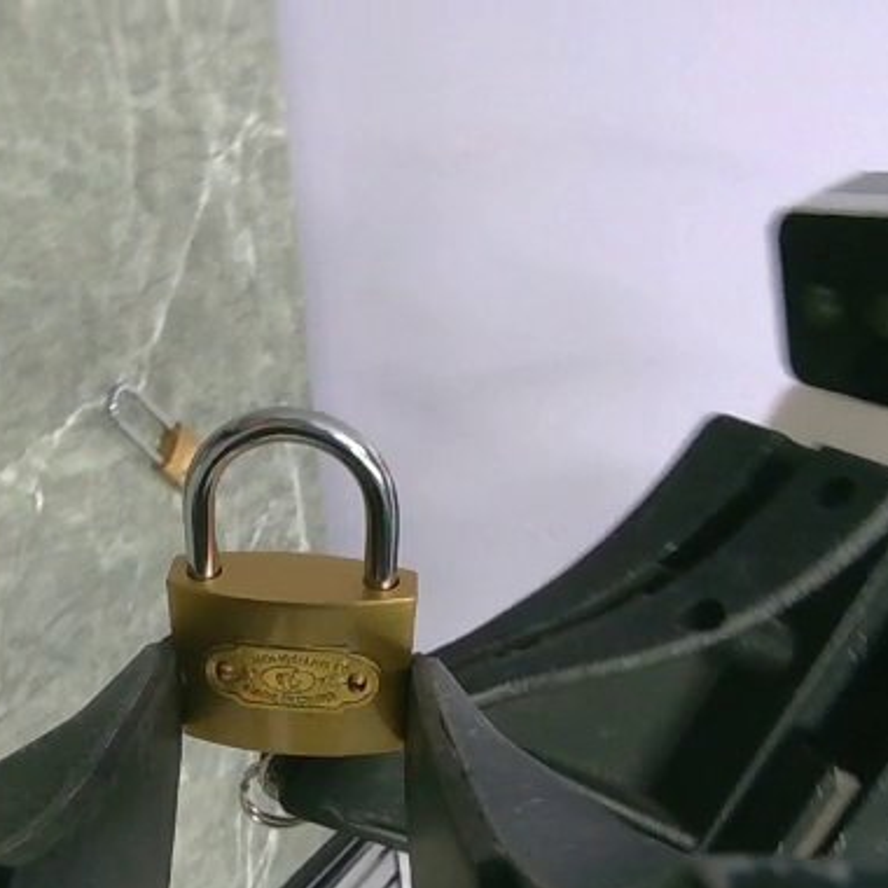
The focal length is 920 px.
Question: If the image is read out row by row starting from the top, is the brass padlock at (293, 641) reached after the shackle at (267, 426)?
Answer: yes

Question: Rotating the image by a full turn, which half holds the shackle, right or left?
Answer: left

Question: To look directly at the shackle, should a person sharing the camera's viewpoint turn right or left?
Answer: left

